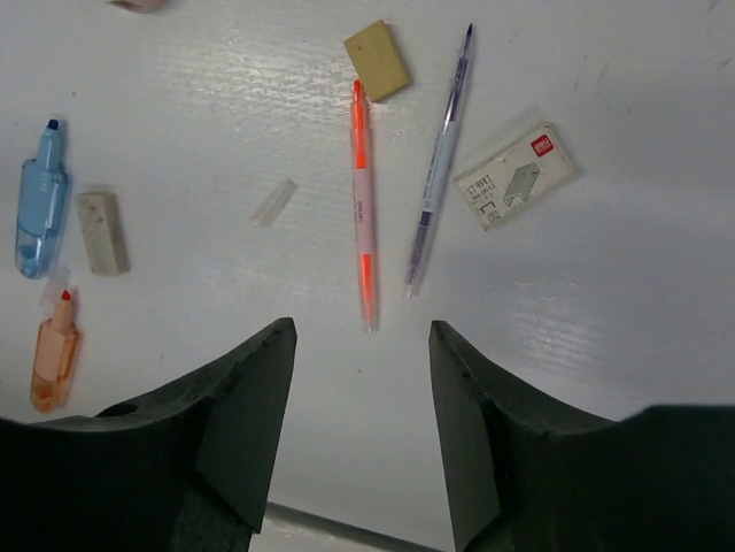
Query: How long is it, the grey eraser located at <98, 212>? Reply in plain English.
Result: I'd say 2.1 inches.
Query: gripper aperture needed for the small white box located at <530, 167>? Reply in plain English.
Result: My estimate is 1.1 inches.
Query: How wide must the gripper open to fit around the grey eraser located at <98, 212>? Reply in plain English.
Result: About 1.0 inches across.
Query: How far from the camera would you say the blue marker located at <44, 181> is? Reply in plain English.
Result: Its depth is about 11.1 inches.
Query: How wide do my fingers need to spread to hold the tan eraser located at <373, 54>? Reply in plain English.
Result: It's about 0.9 inches across.
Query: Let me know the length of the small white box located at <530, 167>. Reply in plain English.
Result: close to 2.0 inches
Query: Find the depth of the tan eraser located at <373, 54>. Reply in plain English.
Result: The camera is 8.8 inches from the tan eraser located at <373, 54>.
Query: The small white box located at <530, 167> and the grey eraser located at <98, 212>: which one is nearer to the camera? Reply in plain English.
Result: the small white box
